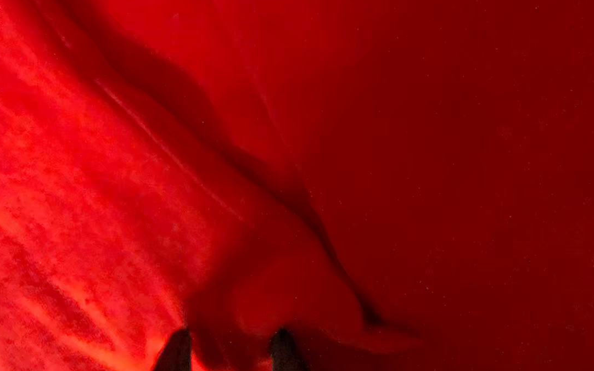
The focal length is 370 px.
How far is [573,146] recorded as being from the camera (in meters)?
0.08

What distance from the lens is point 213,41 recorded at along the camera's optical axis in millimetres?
74

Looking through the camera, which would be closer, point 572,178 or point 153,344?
point 572,178

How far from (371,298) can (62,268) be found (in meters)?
0.08

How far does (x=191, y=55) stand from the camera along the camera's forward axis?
0.07 meters

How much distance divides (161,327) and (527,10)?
104 millimetres

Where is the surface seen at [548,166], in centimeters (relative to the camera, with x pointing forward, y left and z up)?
(7.9, -4.6, 0.4)

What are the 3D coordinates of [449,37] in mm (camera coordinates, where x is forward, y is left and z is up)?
(73, -28, 26)

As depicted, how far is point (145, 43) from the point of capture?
7.3 centimetres

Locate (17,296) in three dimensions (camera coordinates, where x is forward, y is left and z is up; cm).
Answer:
(10.0, 8.2, -3.1)

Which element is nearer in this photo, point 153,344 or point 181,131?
point 181,131

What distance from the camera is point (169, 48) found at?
2.89 inches

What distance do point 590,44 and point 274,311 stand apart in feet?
0.26

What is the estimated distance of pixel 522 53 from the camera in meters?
0.07

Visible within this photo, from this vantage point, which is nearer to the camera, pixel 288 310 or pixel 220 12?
pixel 220 12

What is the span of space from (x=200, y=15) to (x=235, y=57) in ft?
0.04

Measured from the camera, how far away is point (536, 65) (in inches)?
2.89

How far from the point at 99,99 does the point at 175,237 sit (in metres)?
0.04

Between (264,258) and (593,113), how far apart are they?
0.222 ft

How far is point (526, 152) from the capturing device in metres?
0.08

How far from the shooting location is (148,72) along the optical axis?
0.07 metres
